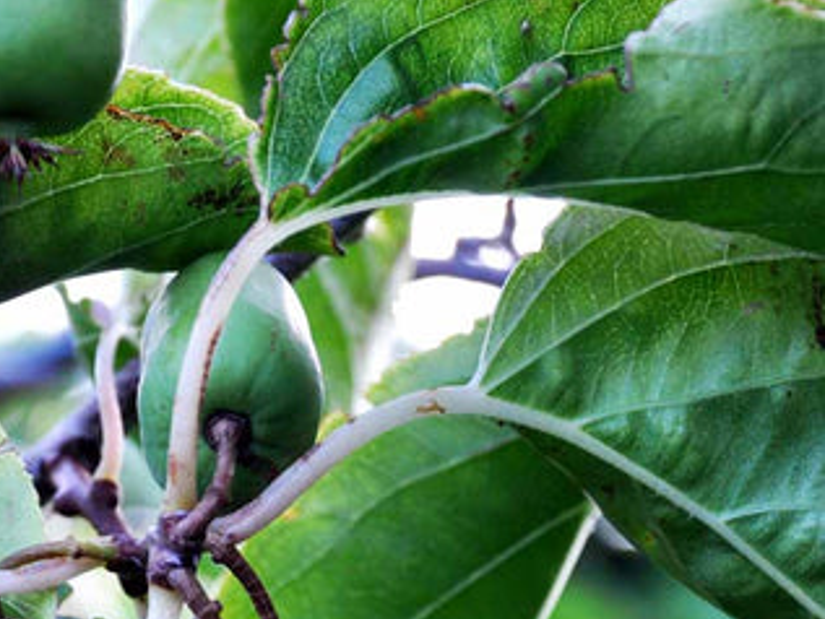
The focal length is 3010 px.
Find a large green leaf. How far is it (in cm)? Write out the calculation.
Location: (560, 87)
Edge pixels: (279, 81), (815, 92)
Size in the image = √((815 − 279)² + (92 − 81)²) = 536 px
Physical size ≈ 3.9 cm
Distance = focal length × physical size / size in the image = 3010 × 3.9 / 536 = 21.9 cm
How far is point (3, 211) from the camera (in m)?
0.23
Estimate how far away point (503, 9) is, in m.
0.22
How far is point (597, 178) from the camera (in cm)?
21.8
